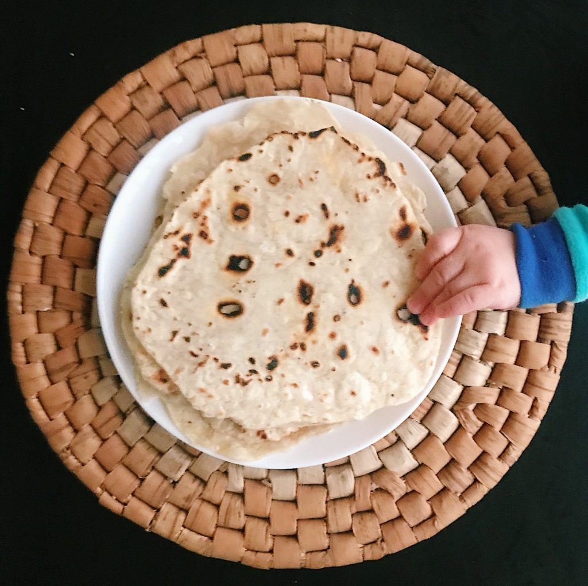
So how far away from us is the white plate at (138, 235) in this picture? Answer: 54.6 cm
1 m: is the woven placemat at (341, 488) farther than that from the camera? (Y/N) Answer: N
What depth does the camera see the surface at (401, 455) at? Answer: 58.6 cm
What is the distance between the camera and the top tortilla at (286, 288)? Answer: 52.5 cm
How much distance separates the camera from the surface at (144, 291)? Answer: 52.3 cm
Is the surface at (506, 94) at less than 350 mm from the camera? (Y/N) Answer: N
